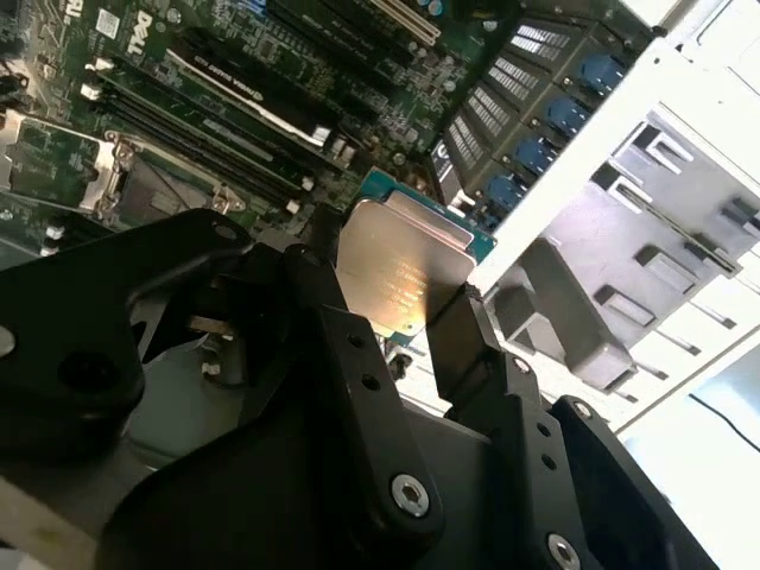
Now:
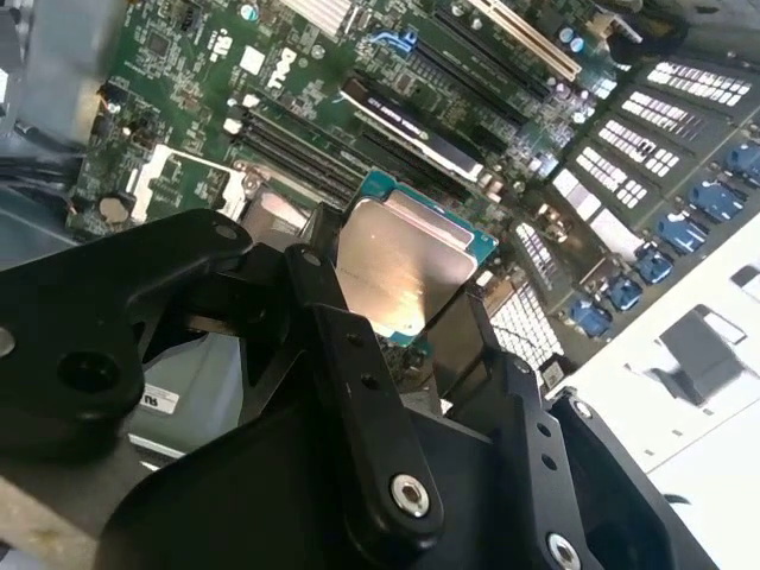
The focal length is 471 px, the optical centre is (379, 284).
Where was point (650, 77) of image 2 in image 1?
[512, 42]
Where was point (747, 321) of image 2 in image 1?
[655, 302]
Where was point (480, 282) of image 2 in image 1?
hidden
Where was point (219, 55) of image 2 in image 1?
[72, 17]
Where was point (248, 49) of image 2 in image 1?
[102, 11]
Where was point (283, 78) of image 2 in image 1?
[142, 44]
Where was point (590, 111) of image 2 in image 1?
[461, 78]
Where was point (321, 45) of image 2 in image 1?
[176, 9]
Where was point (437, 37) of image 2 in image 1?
[295, 2]
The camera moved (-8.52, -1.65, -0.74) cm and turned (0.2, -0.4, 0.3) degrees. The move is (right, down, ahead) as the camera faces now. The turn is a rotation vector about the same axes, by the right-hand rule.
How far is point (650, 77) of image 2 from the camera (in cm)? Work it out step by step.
Same point in image 1: (512, 42)
Lens distortion: small
Without the rotation = (512, 42) rotated by (-0.2, 0.4, -0.3) degrees = (514, 43)
Disparity in x = 514 - 650 = -136 px
Pixels from centre = 514 - 379 = 135 px
Depth = (focal length * move right - pixels from centre * move ahead) / disparity = (471 * (-8.52) - 135 * (-0.74)) / (-136) = (-4012.92 - (-99.9)) / (-136) = -3913.02 / (-136) = 28.8 cm
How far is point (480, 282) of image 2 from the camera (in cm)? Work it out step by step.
Same point in image 1: hidden, so can't triangulate
Estimated depth ~ 36.4 cm
